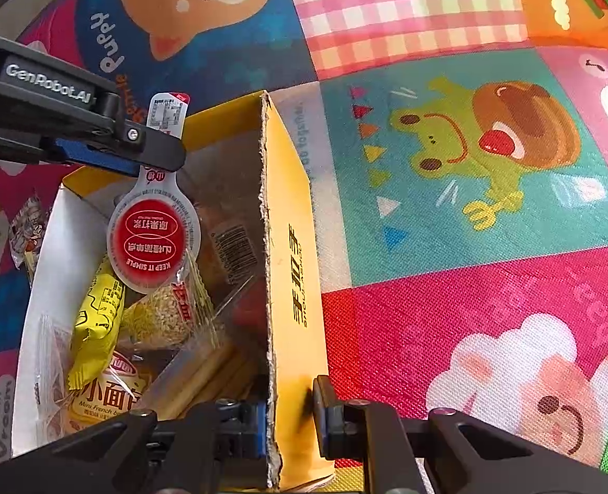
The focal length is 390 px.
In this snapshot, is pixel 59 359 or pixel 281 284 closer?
pixel 281 284

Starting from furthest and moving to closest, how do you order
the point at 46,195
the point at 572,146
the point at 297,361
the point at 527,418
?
the point at 46,195 > the point at 572,146 > the point at 527,418 > the point at 297,361

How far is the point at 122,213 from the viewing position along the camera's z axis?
196 mm

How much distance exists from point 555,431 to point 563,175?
0.161 metres

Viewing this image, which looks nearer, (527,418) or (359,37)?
(527,418)

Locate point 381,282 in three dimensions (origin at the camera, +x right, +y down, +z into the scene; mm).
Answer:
(43, 19, 214)

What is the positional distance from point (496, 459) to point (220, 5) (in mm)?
345

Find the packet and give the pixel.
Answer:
(154, 240)

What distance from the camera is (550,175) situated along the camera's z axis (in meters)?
0.218

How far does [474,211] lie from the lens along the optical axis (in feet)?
0.718

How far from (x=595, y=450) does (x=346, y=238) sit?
0.617ft

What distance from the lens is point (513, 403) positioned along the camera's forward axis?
0.161 metres

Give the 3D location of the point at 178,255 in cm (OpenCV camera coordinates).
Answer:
(-6.5, 0.3, 19.5)

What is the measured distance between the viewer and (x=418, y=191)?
9.28 inches

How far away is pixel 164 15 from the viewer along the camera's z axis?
0.283 m

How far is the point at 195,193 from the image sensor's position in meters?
0.239

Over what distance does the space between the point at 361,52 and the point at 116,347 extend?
0.287 meters

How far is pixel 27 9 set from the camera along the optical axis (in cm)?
66.2
